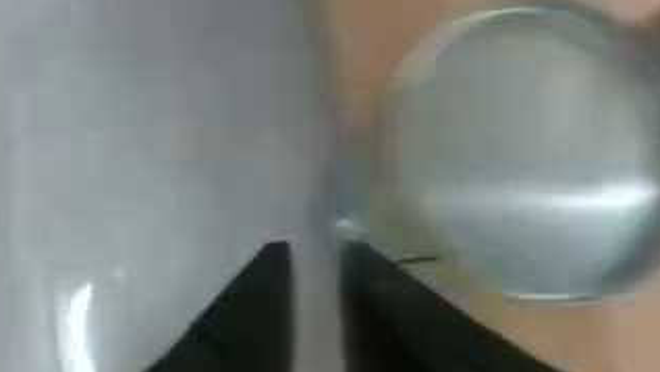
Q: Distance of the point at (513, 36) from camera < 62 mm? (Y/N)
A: N
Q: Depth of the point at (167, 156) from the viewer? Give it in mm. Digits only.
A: 274
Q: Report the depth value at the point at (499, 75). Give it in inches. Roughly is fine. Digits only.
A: 6
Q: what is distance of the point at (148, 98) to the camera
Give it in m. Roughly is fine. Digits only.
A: 0.28
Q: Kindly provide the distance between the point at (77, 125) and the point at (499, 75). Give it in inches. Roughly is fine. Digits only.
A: 7
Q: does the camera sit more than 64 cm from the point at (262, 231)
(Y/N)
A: N
